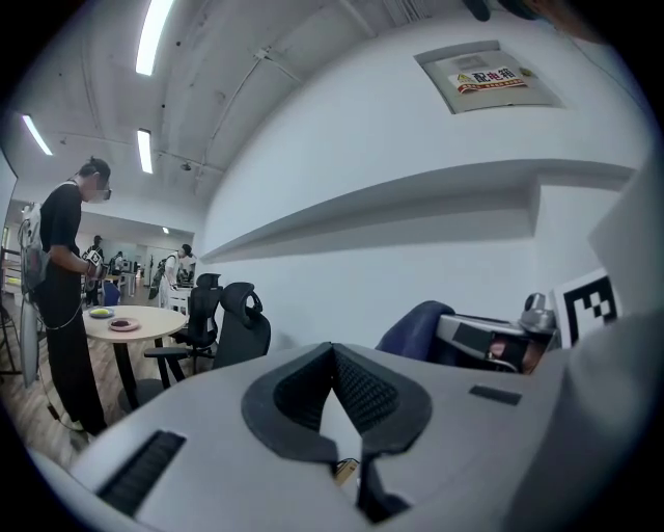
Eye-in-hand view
- Find the distance between the spot at pixel 246,135 and the camera. Use metres. No need to be exact.
- Approx. 1.63 m
- From where this photo was taken, how far away is the spot at pixel 448,169? Use metres. No need to be exact.
- Approx. 0.31 m
- What's the distance between the spot at pixel 429,384 and the spot at pixel 239,188? Use metres. No need to be exact.
- Approx. 1.86 m
- Taking depth into account, what's the distance between the spot at pixel 246,135 and the spot at pixel 450,292? Use metres. No need to be exact.
- Approx. 2.71 m
- Quick one: depth of the spot at pixel 429,384? Use metres. No need to be exact.
- Approx. 0.05 m
